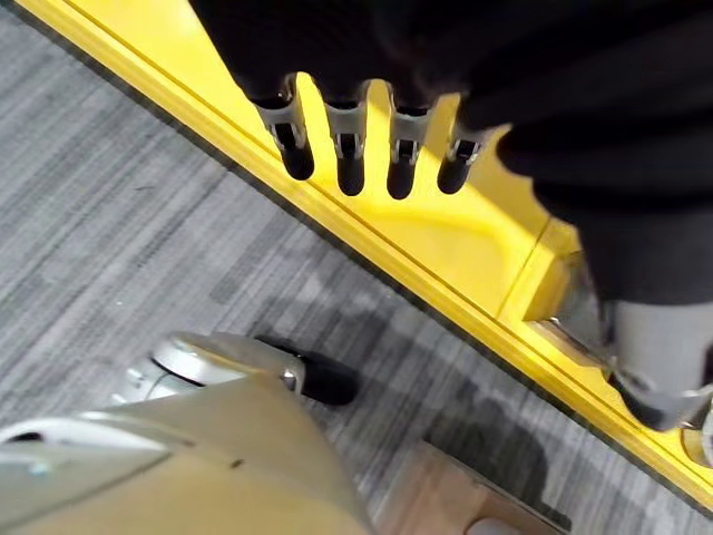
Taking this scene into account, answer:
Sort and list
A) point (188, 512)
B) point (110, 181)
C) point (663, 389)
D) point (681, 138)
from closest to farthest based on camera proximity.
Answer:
point (681, 138) < point (188, 512) < point (663, 389) < point (110, 181)

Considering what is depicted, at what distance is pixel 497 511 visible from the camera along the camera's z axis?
382 mm

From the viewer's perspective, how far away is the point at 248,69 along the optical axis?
0.113 m

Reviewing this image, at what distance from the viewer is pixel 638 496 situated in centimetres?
63.8

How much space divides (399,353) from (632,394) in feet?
1.357

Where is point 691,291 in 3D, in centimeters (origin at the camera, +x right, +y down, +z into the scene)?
(10.4, 0.1, 11.1)

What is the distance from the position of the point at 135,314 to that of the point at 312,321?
0.260 meters

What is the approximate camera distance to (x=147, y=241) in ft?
1.760

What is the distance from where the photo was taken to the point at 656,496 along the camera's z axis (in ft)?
2.118

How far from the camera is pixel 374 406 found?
22.13 inches

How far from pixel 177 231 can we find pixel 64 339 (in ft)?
0.715

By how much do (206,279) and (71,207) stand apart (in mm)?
224

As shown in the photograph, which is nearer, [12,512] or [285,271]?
[12,512]

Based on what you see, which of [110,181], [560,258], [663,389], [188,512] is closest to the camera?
[188,512]

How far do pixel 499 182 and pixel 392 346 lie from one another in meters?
0.303

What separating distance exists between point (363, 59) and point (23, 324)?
2.079ft

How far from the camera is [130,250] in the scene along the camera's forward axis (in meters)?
0.531

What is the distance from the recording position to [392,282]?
0.600 metres

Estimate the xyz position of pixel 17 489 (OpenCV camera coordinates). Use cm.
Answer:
(-10.0, 5.7, 9.8)

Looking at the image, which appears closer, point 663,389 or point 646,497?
point 663,389

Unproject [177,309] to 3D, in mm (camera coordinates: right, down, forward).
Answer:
(-284, 30, 529)

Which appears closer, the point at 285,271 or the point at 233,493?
the point at 233,493

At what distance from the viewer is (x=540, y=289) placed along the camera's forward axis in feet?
1.300
